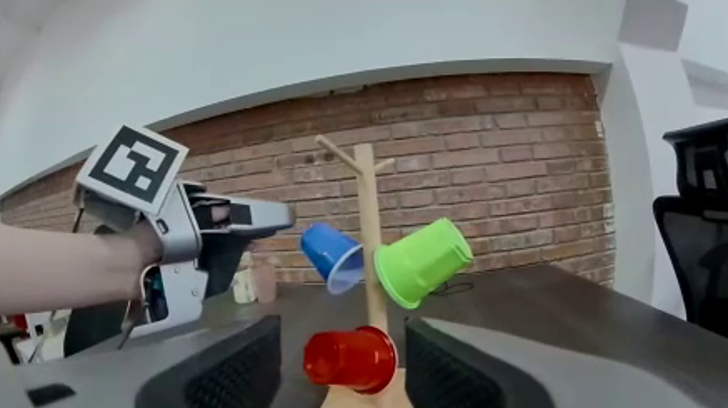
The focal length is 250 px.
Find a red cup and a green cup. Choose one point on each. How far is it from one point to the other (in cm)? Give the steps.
Red cup: at (339, 358), depth ≈ 19.4 cm
Green cup: at (427, 257), depth ≈ 21.7 cm
Offset in the image plane ≈ 11.7 cm
Depth offset = 21.7 - 19.4 = 2.3 cm
Distance = √(offset in the image plane² + depth offset²) = √(11.7² + 2.3²) = 11.9 cm
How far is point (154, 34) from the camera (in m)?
0.910
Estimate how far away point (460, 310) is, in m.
0.522
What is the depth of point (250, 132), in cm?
94.0
